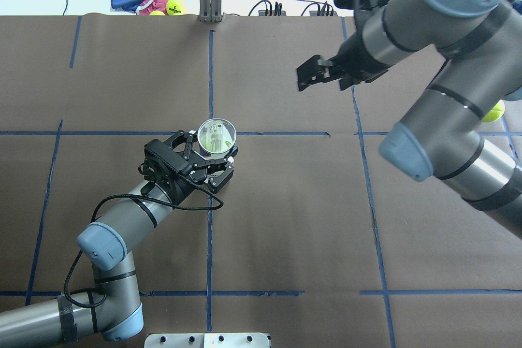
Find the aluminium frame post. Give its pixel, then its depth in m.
(210, 11), 0.992 m
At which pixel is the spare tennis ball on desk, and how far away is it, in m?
(173, 7), 1.123 m
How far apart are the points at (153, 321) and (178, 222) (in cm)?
22.4
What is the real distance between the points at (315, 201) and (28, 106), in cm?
80.6
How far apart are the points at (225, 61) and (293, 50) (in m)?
0.204
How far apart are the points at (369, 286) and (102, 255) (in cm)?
59.0
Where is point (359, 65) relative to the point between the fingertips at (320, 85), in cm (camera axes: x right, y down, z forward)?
1.2, 0.9, -15.4
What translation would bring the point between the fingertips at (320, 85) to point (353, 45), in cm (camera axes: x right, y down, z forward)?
0.1, -2.0, -15.7
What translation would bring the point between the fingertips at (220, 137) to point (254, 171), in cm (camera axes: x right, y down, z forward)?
8.8, 6.7, 17.0
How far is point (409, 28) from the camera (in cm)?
41.7
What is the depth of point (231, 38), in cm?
101.4
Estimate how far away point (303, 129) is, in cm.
90.2
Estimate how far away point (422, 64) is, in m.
0.983
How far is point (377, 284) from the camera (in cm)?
76.5
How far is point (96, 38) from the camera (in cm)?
99.3
